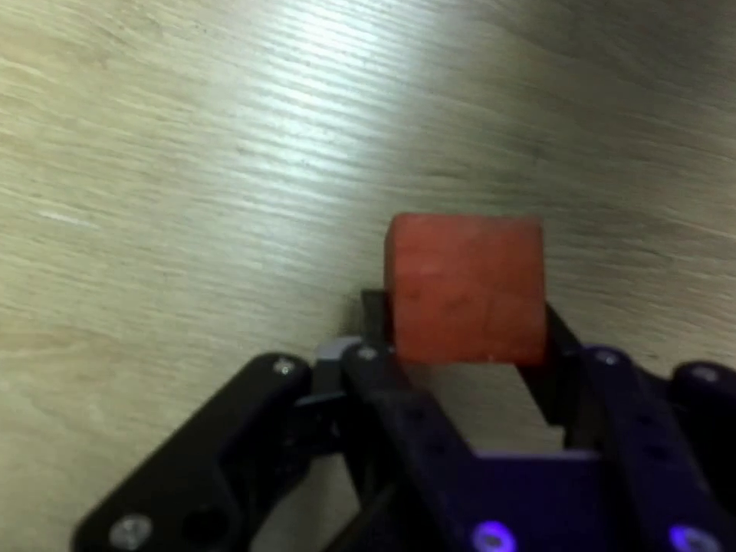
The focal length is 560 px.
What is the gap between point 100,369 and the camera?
214 mm

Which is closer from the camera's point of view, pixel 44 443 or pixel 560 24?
pixel 44 443

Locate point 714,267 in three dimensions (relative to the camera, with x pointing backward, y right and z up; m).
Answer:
(-0.264, 0.156, 0.004)

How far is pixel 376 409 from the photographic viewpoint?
0.103 m

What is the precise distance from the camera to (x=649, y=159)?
0.262 metres

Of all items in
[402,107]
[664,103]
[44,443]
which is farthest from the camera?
[664,103]

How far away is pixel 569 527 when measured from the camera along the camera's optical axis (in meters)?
0.084

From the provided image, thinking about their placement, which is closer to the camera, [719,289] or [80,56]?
[80,56]

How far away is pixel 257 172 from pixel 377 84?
0.211 feet

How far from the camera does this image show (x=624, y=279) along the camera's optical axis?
25.6 centimetres

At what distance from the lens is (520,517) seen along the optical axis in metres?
0.086

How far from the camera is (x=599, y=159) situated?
0.848ft

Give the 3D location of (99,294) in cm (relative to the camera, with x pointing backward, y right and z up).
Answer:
(-21.6, -10.6, -0.7)

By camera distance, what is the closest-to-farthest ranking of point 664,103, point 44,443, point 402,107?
point 44,443 < point 402,107 < point 664,103

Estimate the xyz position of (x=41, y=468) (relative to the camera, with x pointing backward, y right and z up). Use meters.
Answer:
(-0.208, -0.125, -0.073)

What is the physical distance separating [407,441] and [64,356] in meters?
0.172

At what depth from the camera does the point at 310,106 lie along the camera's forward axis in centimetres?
23.7

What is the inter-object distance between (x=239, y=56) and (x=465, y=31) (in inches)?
3.94

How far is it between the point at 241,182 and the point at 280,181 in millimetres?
16

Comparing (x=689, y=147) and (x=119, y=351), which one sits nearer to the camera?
(x=119, y=351)

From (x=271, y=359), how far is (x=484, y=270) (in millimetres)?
67

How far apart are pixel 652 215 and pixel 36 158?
263 millimetres

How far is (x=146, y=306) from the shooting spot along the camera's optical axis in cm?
21.9
